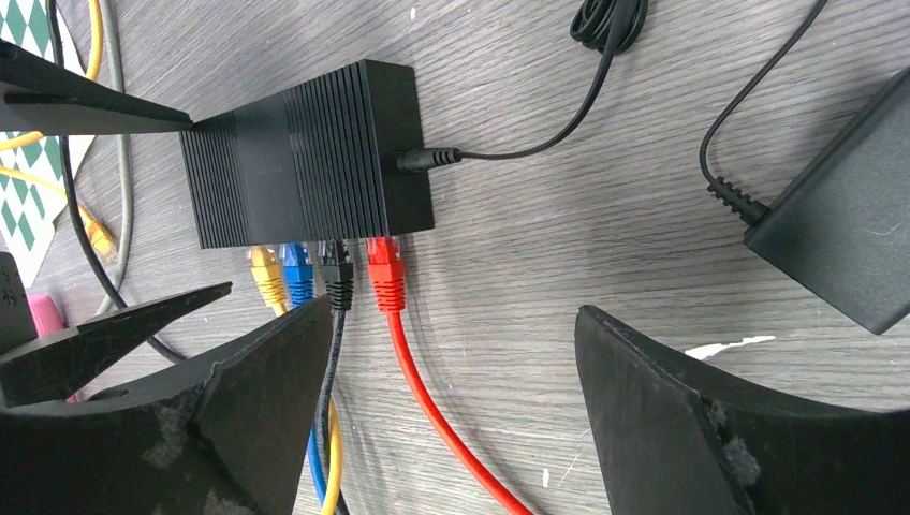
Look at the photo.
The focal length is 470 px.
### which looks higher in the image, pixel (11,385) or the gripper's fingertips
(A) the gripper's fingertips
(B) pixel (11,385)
(A)

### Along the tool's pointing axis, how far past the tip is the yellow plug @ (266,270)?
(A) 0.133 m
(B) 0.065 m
(B)

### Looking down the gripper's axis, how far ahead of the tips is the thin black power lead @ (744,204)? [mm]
6 mm

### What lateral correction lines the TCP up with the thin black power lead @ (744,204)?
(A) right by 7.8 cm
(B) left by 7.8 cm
(A)

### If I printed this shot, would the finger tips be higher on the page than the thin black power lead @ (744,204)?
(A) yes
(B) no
(B)

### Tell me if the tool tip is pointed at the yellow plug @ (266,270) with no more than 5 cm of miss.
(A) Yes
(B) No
(B)

